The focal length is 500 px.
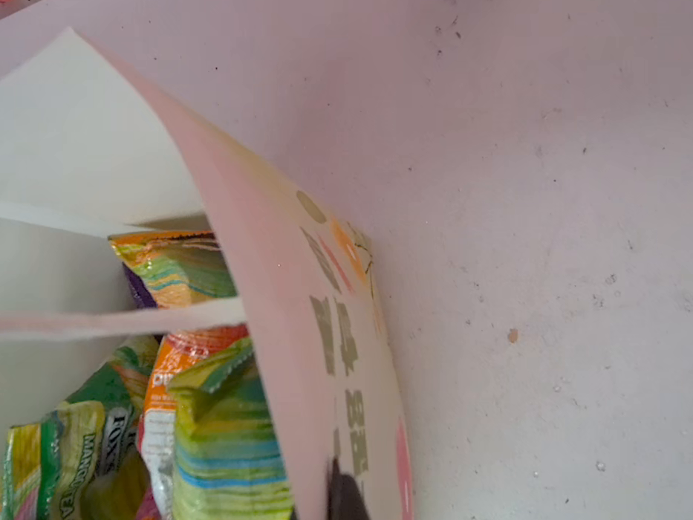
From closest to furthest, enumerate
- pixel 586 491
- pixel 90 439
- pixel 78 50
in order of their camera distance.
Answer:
1. pixel 78 50
2. pixel 90 439
3. pixel 586 491

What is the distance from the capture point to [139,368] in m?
0.238

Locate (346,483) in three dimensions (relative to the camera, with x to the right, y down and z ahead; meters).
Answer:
(0.000, 0.037, 0.092)

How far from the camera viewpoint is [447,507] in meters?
0.307

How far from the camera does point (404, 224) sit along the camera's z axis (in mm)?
338

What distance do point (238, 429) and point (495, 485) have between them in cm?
21.8

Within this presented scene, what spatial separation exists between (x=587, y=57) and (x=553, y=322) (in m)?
0.160

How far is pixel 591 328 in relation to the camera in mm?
300

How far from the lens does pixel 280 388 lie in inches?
3.11

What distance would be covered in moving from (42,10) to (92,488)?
1.514ft

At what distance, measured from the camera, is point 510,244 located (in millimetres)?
318

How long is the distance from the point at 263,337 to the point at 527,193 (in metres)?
0.278

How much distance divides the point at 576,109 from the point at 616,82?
28 millimetres

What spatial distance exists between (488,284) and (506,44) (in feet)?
0.505

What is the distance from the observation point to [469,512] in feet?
0.998

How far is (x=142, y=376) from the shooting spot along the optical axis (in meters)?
0.235

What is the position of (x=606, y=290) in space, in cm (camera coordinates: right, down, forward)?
(15.0, 1.5, 30.1)

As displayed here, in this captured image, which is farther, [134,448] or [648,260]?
[648,260]

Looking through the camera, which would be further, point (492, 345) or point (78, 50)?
point (492, 345)

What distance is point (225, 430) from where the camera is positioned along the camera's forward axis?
0.133 m

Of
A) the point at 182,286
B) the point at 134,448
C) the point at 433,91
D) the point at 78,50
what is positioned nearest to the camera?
the point at 78,50

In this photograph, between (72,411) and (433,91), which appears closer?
(72,411)

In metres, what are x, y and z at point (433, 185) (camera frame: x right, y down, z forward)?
(0.057, -0.048, 0.336)
